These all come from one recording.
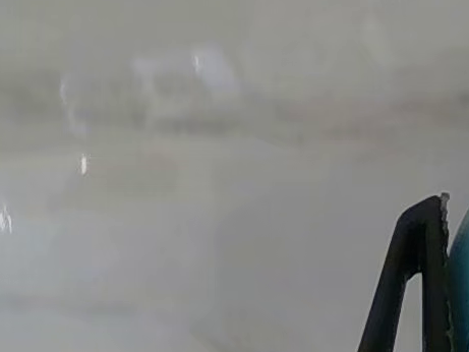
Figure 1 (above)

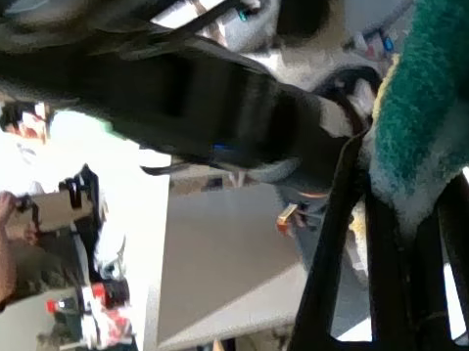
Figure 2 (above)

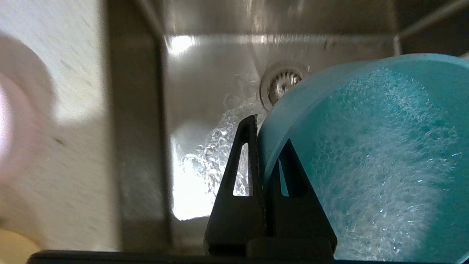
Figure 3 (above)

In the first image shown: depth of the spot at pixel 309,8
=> 0.386 meters
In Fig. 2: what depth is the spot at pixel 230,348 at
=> 1.916 meters
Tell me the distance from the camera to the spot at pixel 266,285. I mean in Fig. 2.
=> 1.844 meters
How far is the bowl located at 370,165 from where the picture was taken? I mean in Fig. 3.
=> 0.156 meters
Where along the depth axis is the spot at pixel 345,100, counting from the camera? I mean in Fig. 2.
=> 0.551 meters
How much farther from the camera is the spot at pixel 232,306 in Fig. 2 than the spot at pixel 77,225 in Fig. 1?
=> 1.353 meters
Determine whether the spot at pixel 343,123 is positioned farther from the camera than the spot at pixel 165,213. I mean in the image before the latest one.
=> no
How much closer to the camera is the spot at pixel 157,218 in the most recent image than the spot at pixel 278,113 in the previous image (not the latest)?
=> 0.131 meters
